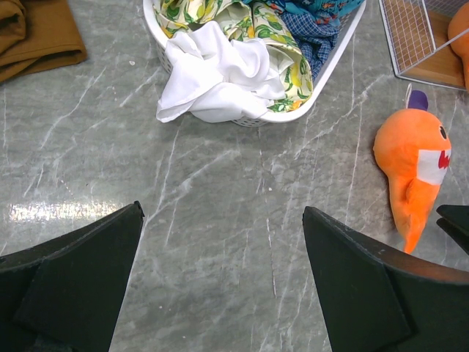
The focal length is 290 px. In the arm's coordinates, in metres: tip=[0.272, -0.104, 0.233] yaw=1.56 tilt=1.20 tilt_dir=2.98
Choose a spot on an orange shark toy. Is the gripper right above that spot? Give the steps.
Orange shark toy: at (412, 144)
Where the gripper would land: (161, 240)
Offset right in the image ≈ 0.339 m
Offset up in the image ≈ 0.145 m
Image right, in the arm's axes = (cos(yaw), sin(yaw)) = (cos(1.56), sin(1.56)) = (0.011, 1.000)
Image up, in the arm's axes = (-sin(yaw), cos(yaw)) = (-1.000, 0.011)
Move = offset right × image right + offset up × image up = 0.339 × (0.011, 1.000) + 0.145 × (-1.000, 0.011) = (-0.141, 0.341) m
Goal = tip + move = (0.272, -0.104) + (-0.141, 0.341) = (0.131, 0.237) m
Distance to move = √((-0.141)² + 0.341²) = 0.369 m
Lined up (within 0.02 m)? 0.369 ≥ 0.02, so no
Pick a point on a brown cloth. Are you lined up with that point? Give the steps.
Brown cloth: at (53, 44)
Where the gripper would land: (161, 240)
Offset right in the image ≈ -0.145 m
Offset up in the image ≈ 0.210 m
Image right, in the arm's axes = (cos(yaw), sin(yaw)) = (cos(1.56), sin(1.56)) = (0.011, 1.000)
Image up, in the arm's axes = (-sin(yaw), cos(yaw)) = (-1.000, 0.011)
Move = offset right × image right + offset up × image up = -0.145 × (0.011, 1.000) + 0.210 × (-1.000, 0.011) = (-0.212, -0.143) m
Goal = tip + move = (0.272, -0.104) + (-0.212, -0.143) = (0.060, -0.247) m
Distance to move = √((-0.212)² + (-0.143)²) = 0.256 m
Lined up (within 0.02 m)? 0.256 ≥ 0.02, so no
